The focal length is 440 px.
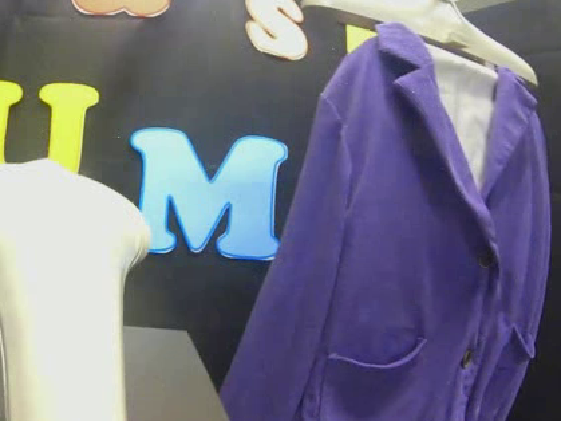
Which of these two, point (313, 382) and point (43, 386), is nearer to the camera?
point (43, 386)

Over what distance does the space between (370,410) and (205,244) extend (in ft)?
2.018

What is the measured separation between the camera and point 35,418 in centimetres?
8.9

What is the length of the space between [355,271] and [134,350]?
236 millimetres

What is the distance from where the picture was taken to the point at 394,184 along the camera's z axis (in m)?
0.439

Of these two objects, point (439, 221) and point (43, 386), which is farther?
point (439, 221)

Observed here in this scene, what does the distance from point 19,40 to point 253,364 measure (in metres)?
0.879

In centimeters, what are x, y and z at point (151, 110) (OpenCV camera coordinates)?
(-26.6, -25.4, 91.9)

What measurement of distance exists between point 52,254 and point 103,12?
3.202ft

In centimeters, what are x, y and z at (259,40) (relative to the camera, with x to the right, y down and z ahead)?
(-1.2, -45.9, 100.1)

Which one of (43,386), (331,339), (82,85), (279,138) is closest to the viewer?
(43,386)

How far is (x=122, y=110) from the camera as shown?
0.893 meters

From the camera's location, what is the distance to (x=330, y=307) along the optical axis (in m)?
0.425

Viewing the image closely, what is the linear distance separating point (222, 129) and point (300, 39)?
352 mm

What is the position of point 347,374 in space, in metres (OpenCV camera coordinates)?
(0.082, 0.180, 0.421)

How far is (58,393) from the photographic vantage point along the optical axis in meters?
0.095

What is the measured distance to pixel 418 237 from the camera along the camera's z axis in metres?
0.447

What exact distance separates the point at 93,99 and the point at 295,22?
1.859 ft

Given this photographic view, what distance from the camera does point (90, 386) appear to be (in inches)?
3.99

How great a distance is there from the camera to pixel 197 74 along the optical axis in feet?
3.142

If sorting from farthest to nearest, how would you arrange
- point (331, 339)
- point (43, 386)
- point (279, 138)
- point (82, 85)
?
point (279, 138) → point (82, 85) → point (331, 339) → point (43, 386)

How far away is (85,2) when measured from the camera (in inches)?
33.61

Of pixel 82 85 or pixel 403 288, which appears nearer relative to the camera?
pixel 403 288
